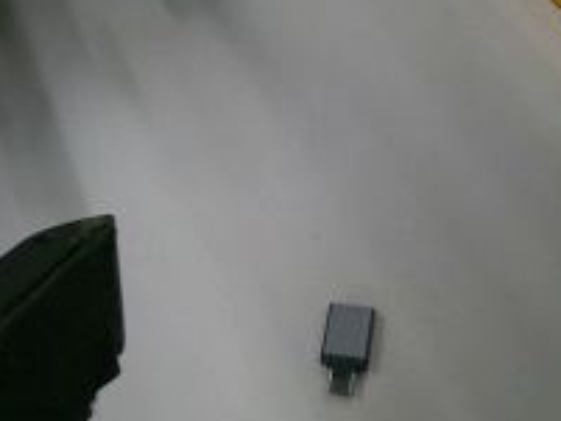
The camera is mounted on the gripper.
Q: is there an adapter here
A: yes
